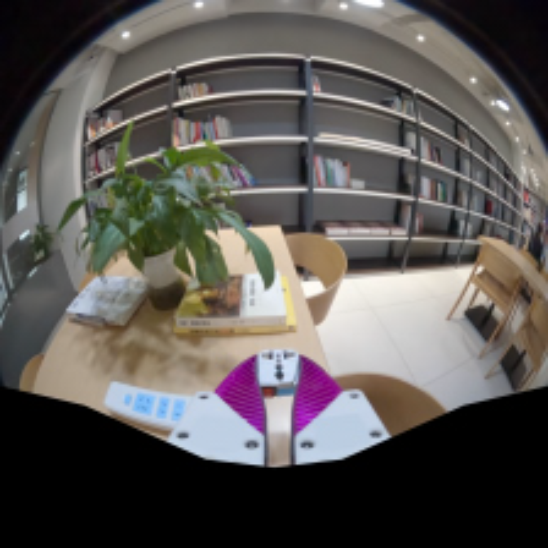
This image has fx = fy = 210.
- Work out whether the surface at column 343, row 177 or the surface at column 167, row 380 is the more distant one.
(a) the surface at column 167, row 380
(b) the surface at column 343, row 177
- b
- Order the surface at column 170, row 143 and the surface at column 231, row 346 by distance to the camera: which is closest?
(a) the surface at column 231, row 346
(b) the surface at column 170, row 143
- a
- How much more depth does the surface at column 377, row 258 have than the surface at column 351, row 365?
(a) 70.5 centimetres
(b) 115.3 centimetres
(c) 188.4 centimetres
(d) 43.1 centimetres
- b
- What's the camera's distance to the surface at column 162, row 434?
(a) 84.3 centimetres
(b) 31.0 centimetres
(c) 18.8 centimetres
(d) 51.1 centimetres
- c
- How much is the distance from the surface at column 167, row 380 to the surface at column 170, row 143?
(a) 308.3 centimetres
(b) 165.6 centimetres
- b
